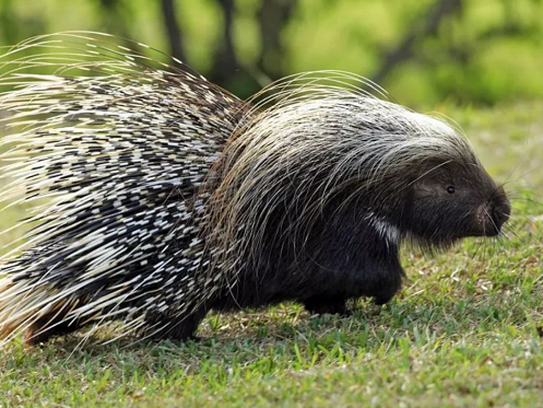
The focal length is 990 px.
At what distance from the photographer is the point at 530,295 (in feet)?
13.5

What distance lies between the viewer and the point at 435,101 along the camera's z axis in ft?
41.9

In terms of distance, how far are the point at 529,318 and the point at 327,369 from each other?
872 mm

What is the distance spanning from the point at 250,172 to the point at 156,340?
79 centimetres

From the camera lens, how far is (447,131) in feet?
13.6

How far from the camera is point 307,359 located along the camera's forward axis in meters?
3.65

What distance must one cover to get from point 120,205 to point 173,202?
0.20 metres

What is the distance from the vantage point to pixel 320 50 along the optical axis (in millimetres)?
14206

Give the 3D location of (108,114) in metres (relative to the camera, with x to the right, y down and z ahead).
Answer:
(-0.64, -0.35, 3.90)

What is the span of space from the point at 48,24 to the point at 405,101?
4.91 meters

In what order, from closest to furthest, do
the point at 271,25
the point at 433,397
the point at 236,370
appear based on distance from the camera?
the point at 433,397 < the point at 236,370 < the point at 271,25

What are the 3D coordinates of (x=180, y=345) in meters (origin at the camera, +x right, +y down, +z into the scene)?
(-0.36, 0.56, 3.94)

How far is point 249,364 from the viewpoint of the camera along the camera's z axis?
3634mm

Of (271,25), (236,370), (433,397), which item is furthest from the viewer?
(271,25)

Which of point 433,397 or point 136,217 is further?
point 136,217

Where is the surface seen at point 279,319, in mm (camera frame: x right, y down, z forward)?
(33, 500, 4284)

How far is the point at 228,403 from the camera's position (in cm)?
318

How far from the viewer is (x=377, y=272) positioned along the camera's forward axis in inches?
157

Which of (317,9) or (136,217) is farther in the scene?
(317,9)

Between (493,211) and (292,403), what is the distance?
1454 mm

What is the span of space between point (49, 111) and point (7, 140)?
20 centimetres

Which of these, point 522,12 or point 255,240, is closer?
point 255,240

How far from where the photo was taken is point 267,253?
3937 mm
